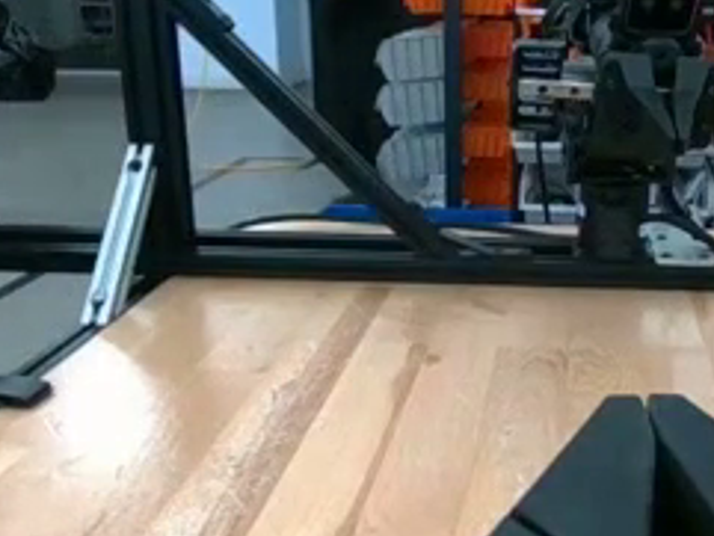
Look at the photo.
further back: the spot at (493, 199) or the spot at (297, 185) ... The spot at (297, 185)
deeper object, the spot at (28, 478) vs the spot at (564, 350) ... The spot at (564, 350)
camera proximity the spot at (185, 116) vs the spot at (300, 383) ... The spot at (300, 383)
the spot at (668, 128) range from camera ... 53.7 cm
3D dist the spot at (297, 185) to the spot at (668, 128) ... 345.6 cm
